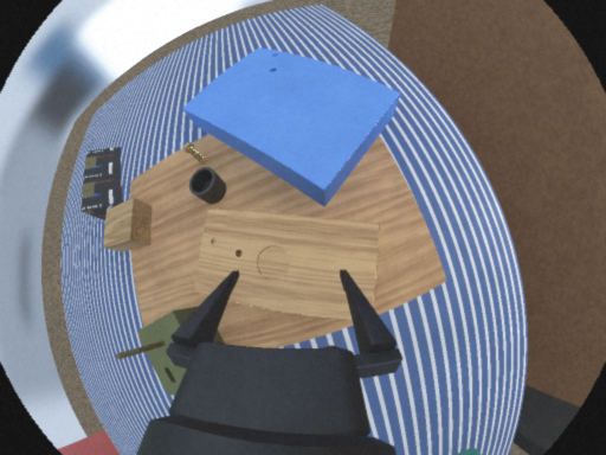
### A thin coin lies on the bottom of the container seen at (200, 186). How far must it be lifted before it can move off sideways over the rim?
2.1 cm

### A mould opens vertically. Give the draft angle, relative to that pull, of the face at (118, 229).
90°

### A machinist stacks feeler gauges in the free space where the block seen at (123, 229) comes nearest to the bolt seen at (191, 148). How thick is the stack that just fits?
8.0 cm

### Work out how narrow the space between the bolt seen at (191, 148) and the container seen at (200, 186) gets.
2.4 cm

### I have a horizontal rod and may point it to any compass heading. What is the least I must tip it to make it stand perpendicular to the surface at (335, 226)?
90°

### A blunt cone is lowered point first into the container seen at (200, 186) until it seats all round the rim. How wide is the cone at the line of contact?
2.4 cm

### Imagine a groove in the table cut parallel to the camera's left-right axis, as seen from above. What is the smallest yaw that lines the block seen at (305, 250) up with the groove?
7°

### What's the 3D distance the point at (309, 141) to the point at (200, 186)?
12.2 cm

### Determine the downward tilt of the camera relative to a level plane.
75°

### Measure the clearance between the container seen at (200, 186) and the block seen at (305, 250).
2.2 cm

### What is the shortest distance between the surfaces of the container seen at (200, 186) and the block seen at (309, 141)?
3.6 cm

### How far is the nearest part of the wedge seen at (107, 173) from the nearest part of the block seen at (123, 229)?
2.6 cm

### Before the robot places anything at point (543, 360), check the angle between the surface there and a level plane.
90°

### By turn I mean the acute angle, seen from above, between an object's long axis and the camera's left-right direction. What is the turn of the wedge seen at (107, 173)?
58°

